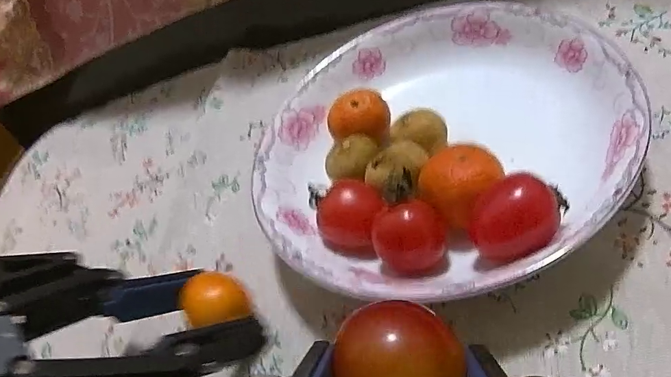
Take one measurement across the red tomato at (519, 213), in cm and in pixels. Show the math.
Physical size ≈ 3.5 cm
Edges: (474, 244), (555, 190)
Apparent size = √((555 − 474)² + (244 − 190)²) = 97 px
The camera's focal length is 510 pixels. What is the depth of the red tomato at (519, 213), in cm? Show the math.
Depth = focal length × physical size / apparent size = 510 × 3.5 / 97 = 18.4 cm
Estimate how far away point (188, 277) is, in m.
0.229
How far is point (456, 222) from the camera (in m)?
0.202
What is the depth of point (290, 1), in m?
0.339
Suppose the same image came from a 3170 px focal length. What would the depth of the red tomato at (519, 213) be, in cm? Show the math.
Depth = focal length × physical size / apparent size = 3170 × 3.5 / 97 = 114.4 cm
